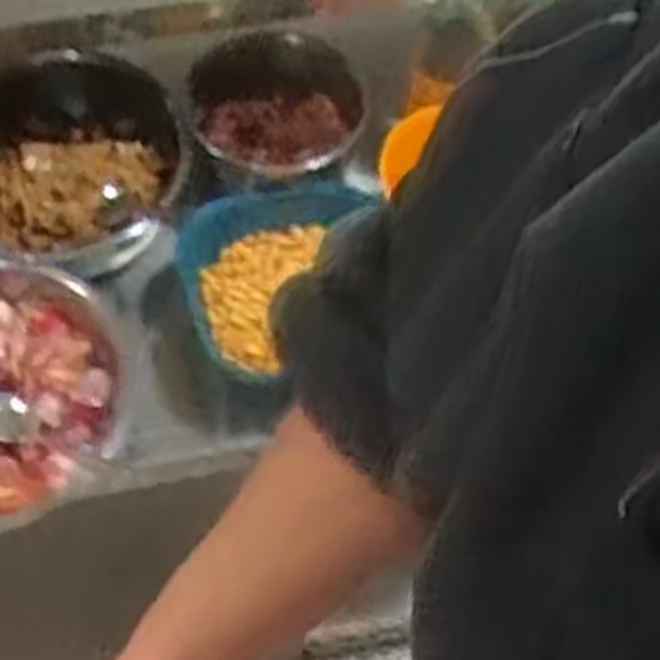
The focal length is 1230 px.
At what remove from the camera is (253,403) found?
1.007 m

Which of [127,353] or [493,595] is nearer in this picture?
[493,595]

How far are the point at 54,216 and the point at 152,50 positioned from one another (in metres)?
0.168

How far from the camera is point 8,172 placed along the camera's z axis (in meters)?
1.083

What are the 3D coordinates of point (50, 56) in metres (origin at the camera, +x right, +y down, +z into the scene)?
(-0.245, -0.240, 1.074)

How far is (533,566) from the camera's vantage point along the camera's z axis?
0.296 m

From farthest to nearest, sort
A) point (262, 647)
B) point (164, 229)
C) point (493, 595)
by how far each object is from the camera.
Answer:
1. point (164, 229)
2. point (262, 647)
3. point (493, 595)

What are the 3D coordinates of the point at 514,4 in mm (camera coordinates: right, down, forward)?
(159, -281, 1087)

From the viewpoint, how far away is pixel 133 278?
1.027m

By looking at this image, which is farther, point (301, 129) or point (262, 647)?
point (301, 129)

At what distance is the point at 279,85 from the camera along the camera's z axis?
1.151 meters

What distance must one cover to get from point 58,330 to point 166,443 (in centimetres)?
12.9

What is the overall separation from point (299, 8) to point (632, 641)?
2.917 ft

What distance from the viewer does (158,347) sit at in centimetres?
99.9

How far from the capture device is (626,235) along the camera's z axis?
0.251m

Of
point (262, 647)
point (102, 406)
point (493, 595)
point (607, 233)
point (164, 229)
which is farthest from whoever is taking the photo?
point (164, 229)

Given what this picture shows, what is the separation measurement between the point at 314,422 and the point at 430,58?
2.424 ft

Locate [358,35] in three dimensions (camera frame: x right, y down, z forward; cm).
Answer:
(2.5, -26.0, 110.4)

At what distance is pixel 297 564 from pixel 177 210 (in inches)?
25.76

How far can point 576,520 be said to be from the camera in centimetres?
27.8

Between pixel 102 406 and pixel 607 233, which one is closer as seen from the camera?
pixel 607 233

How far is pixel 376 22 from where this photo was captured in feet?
3.578

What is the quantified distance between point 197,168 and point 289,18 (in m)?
0.155
